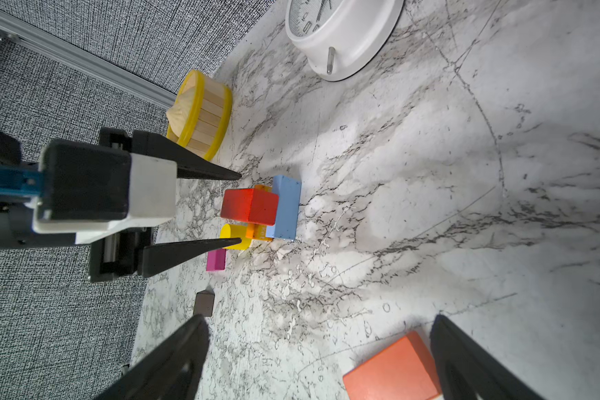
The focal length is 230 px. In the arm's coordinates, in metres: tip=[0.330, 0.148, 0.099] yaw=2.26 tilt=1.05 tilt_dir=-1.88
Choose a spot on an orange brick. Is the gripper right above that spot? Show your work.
Orange brick: at (393, 374)
Spot straight below the gripper: (407, 312)
Gap right in the picture: about -0.008 m
Gap up in the picture: about -0.031 m
Picture right, in the arm's axes = (cos(yaw), sin(yaw)) = (cos(2.26), sin(2.26)) = (-0.636, 0.772)
Picture up, in the arm's axes = (-sin(yaw), cos(yaw)) = (-0.772, -0.636)
Move = gap right * picture right + gap up * picture up = -0.008 * (-0.636, 0.772) + (-0.031) * (-0.772, -0.636) = (0.029, 0.014) m
Target = tip + move = (0.330, 0.148) + (0.029, 0.014) = (0.359, 0.162) m
Length of the move = sqrt(0.029^2 + 0.014^2) = 0.032 m
Lined up (within 0.02 m)? 0.032 >= 0.02, so no
